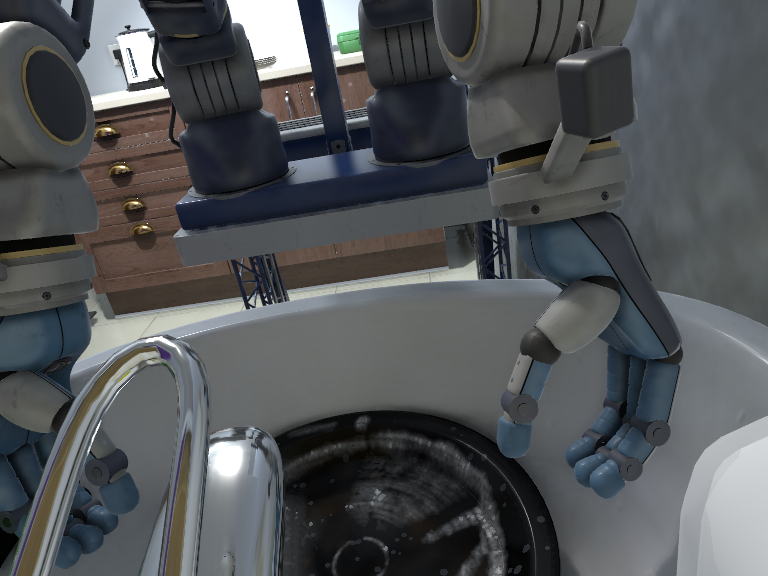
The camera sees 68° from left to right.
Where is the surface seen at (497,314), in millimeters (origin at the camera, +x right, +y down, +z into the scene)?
(80, 19, 398)

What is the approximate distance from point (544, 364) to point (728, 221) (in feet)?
0.720

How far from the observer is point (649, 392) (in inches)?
10.62

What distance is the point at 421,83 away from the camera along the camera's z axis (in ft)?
2.448

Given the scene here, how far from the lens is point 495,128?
0.256 m

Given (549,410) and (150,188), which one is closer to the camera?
(549,410)

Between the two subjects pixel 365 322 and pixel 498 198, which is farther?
pixel 365 322

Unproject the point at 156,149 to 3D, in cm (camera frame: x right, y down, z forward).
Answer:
(-86.2, -52.5, 214.0)

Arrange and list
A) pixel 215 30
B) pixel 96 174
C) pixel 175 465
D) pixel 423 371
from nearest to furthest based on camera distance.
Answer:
pixel 175 465, pixel 423 371, pixel 215 30, pixel 96 174

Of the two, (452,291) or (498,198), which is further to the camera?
(452,291)

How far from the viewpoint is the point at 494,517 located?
0.340m

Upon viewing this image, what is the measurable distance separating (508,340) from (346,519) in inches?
6.38

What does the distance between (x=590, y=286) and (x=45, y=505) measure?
218 millimetres

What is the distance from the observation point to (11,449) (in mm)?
306

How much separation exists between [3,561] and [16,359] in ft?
0.467

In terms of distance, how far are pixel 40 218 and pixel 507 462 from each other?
11.59 inches

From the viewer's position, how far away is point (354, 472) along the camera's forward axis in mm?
398

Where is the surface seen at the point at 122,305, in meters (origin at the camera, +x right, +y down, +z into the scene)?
(-1.162, 0.078, 2.509)

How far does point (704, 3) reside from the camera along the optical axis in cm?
37.4

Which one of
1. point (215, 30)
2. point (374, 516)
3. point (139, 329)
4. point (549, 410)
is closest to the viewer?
point (374, 516)

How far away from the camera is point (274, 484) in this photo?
0.168m

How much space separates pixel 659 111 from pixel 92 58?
273.9 cm

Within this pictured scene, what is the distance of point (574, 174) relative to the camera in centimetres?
24.2
